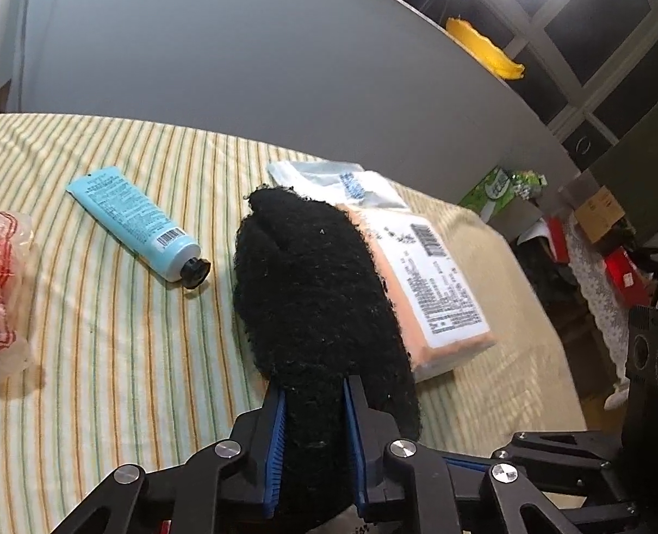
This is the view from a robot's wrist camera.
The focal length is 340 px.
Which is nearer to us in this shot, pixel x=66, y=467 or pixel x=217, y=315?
pixel x=66, y=467
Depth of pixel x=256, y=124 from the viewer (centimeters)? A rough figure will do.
59 centimeters
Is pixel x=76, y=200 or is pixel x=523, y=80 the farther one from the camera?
pixel x=523, y=80
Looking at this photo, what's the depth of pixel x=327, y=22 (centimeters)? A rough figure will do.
45 centimeters
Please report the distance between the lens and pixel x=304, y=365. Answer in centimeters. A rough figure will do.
11 centimeters
